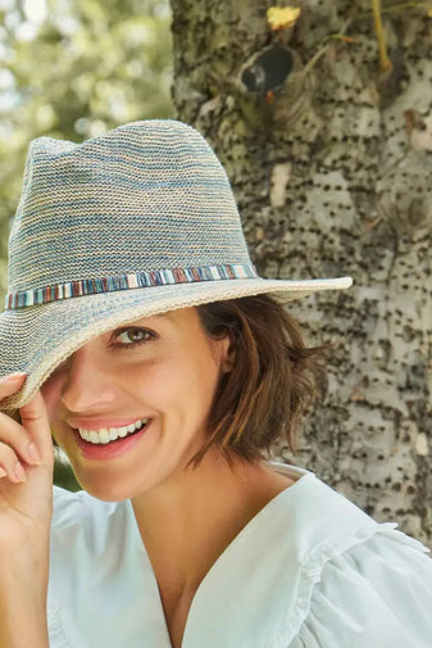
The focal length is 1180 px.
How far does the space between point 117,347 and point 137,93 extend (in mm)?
11598

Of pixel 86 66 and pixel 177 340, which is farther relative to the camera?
pixel 86 66

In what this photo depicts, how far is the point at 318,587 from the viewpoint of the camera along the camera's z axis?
1934mm

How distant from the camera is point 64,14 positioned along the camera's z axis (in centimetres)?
1371

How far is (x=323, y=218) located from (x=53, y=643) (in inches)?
41.9

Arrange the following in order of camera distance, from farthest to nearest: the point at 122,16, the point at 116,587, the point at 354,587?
the point at 122,16 → the point at 116,587 → the point at 354,587

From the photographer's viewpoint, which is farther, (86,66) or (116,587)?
(86,66)

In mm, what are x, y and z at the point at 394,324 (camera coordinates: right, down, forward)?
(387, 0, 2574)

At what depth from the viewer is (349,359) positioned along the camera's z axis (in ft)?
8.37

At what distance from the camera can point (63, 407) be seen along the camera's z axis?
81.3 inches

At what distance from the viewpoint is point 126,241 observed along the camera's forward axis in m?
1.98

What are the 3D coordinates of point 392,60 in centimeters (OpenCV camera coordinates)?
(39, -58, 265)

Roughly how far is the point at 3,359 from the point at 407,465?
0.95 meters

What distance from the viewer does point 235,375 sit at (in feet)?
7.27

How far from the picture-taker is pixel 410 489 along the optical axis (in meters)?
2.53

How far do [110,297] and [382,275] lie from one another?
2.83 feet

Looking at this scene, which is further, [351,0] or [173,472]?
[351,0]

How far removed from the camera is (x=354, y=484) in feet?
8.25

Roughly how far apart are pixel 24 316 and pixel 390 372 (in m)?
0.89

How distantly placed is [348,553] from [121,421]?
44cm

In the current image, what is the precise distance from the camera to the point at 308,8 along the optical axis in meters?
2.65

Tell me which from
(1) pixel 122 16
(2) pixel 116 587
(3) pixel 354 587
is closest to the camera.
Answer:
(3) pixel 354 587

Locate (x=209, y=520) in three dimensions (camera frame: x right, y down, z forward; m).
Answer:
(-0.01, 0.37, 2.24)
